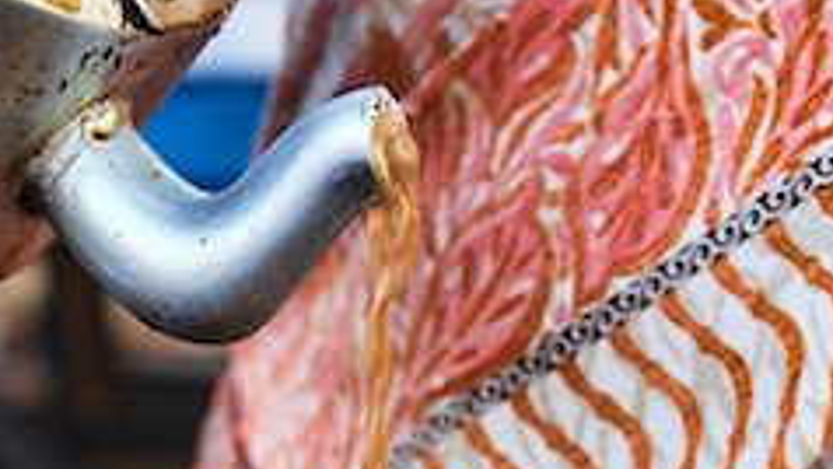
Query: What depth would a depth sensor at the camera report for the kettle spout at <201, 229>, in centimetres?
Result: 81.1
